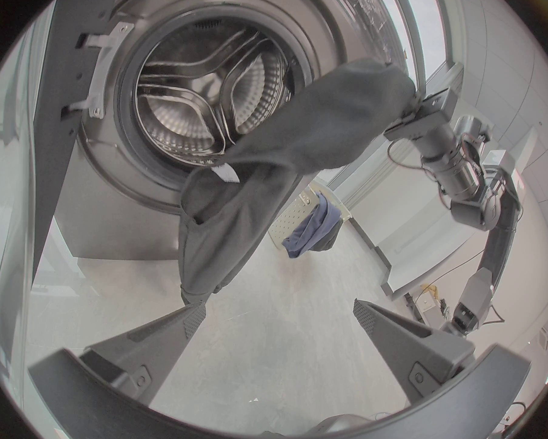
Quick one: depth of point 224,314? Depth: 43.4 cm.
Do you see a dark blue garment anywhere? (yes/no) yes
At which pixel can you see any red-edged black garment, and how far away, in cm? I don't see the red-edged black garment anywhere in the frame.
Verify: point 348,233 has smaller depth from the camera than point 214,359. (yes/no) no
